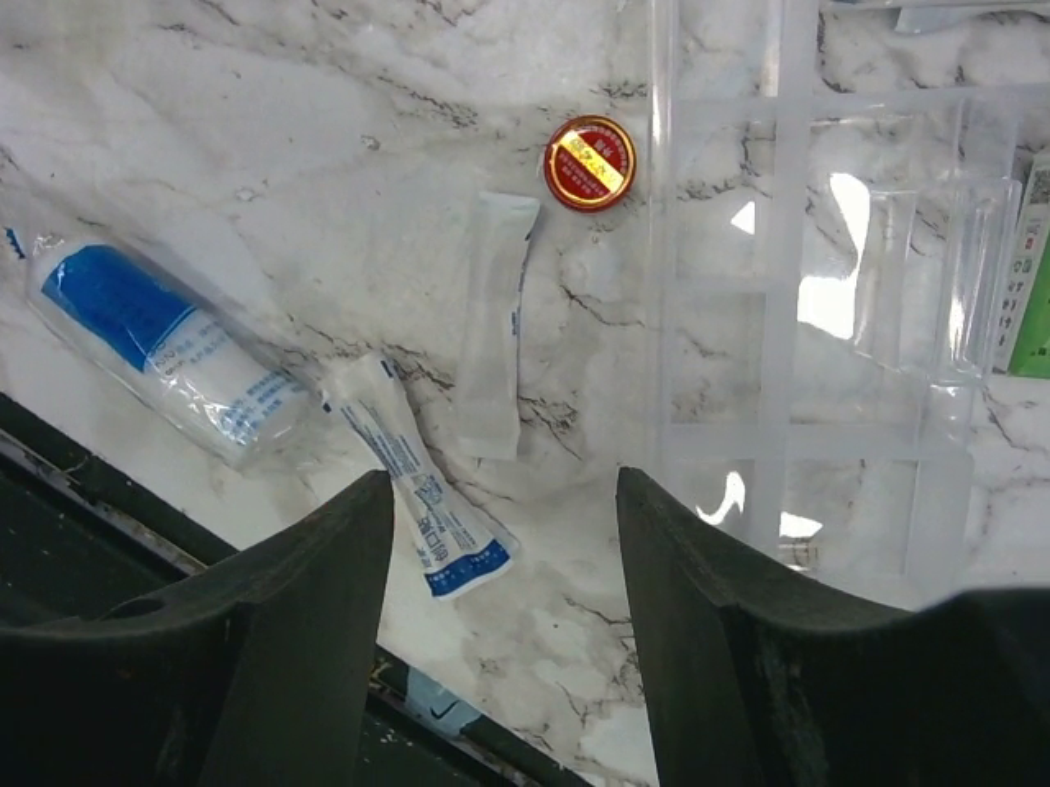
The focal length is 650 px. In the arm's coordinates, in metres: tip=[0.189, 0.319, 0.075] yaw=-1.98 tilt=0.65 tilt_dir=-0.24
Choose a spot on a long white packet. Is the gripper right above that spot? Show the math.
Long white packet: pixel (486, 376)
Going straight down, the gripper lands at: (534, 415)
Error right in the image: about -0.015 m
Error up in the image: about 0.013 m
Image right, in the arm's axes = (cos(yaw), sin(yaw)) = (cos(-1.98), sin(-1.98)) = (-0.398, -0.917)
Image up, in the arm's axes = (-sin(yaw), cos(yaw)) = (0.917, -0.398)
Move = error right * image right + error up * image up = -0.015 * (-0.398, -0.917) + 0.013 * (0.917, -0.398) = (0.018, 0.009) m
New position = tip + move = (0.189, 0.319) + (0.018, 0.009) = (0.207, 0.328) m
Length of the move = sqrt(0.018^2 + 0.009^2) = 0.02012 m
Lined up (within 0.02 m)? 0.02012 >= 0.02, so no
